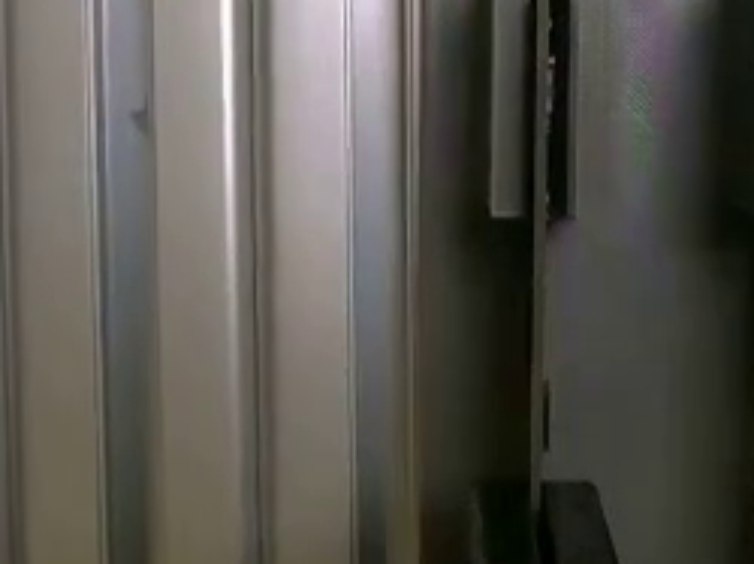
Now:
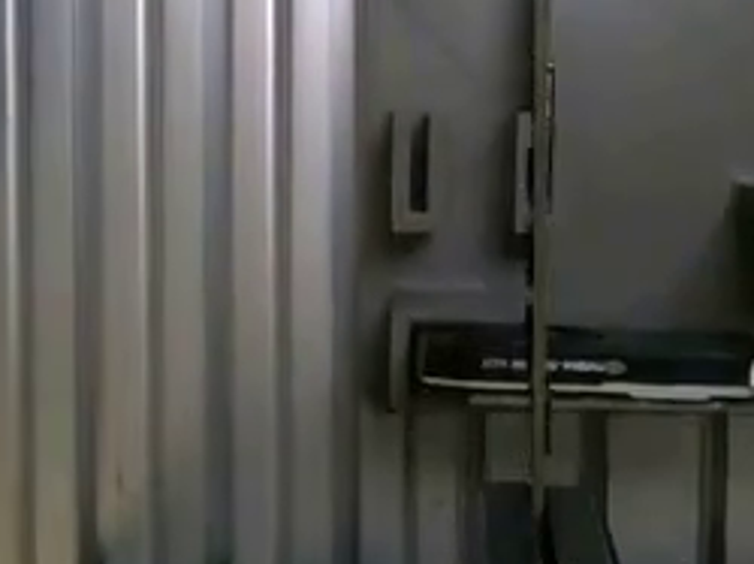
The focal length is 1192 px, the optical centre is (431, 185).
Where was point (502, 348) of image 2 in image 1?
out of view
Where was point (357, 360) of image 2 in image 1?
out of view
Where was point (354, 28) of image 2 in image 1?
[395, 512]
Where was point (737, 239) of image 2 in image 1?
out of view
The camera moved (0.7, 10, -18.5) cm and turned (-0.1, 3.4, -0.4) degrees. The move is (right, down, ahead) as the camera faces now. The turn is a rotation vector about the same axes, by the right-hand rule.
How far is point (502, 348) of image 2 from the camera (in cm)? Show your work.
Same point in image 1: out of view, so can't triangulate
Depth ~ 30.5 cm
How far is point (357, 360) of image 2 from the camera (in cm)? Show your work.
Same point in image 1: out of view, so can't triangulate
Depth ~ 37.4 cm
